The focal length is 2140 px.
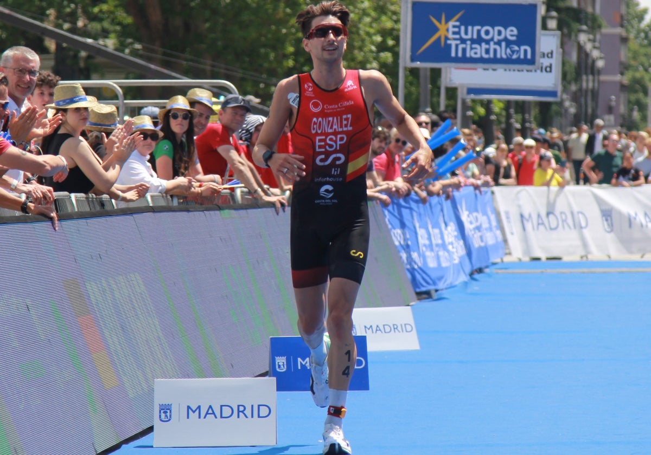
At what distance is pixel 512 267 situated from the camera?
124ft

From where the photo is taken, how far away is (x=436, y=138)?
2759 centimetres

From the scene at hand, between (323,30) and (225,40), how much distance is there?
139ft

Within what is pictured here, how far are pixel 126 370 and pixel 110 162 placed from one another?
141 inches

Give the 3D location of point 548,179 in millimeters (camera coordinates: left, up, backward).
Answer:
(-4293, 934, -41250)

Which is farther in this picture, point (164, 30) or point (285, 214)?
point (164, 30)

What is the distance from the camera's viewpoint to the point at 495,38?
37031mm

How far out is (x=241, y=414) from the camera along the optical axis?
442 inches

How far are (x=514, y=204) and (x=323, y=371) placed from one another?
28097mm

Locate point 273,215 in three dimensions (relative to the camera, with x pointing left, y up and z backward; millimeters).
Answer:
(440, 99, -18219)

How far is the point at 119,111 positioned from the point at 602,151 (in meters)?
26.0

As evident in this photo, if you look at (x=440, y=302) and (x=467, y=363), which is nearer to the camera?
(x=467, y=363)

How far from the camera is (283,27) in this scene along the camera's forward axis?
55.3 meters

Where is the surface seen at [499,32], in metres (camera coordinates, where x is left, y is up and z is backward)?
(-3.02, 3.38, -37.12)

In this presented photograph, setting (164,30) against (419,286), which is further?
(164,30)

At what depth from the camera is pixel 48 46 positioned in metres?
65.6

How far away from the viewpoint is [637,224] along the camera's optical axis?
41.1m

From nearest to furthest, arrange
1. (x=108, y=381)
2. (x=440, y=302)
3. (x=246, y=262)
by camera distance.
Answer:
1. (x=108, y=381)
2. (x=246, y=262)
3. (x=440, y=302)

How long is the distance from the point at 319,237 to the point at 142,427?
1.41 metres

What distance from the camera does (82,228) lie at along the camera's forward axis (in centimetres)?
1104

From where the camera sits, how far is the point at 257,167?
2219cm

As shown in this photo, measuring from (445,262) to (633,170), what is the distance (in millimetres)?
16726

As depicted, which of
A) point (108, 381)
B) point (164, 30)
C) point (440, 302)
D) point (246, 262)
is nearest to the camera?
point (108, 381)
